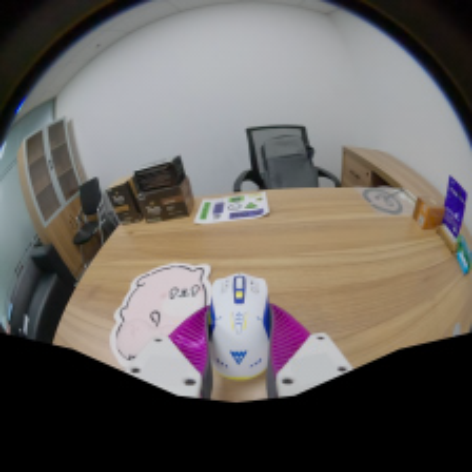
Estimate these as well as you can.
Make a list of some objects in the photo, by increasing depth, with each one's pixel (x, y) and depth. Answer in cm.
1. pink pig mouse pad: [159, 300]; 29.7 cm
2. brown cardboard box: [121, 194]; 49.7 cm
3. brown cardboard box: [167, 203]; 49.8 cm
4. white sticker sheet: [237, 207]; 51.8 cm
5. black office chair: [279, 154]; 102.0 cm
6. black office chair: [91, 194]; 147.9 cm

